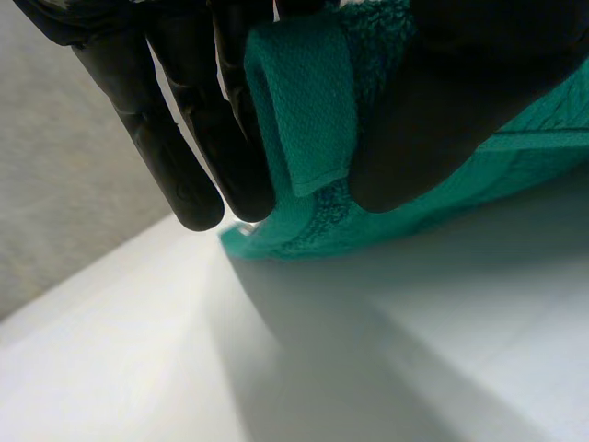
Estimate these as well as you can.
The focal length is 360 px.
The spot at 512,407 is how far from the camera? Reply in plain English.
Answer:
From the lens, the spot at 512,407 is about 0.151 metres away.
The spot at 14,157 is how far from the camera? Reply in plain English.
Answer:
From the lens, the spot at 14,157 is about 0.515 metres away.
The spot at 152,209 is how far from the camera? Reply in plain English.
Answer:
From the lens, the spot at 152,209 is about 0.606 metres away.
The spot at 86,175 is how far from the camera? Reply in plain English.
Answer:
From the lens, the spot at 86,175 is about 0.555 metres away.
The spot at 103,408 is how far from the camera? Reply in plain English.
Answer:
From the lens, the spot at 103,408 is about 0.256 metres away.
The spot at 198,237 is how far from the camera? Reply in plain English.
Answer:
From the lens, the spot at 198,237 is about 0.463 metres away.
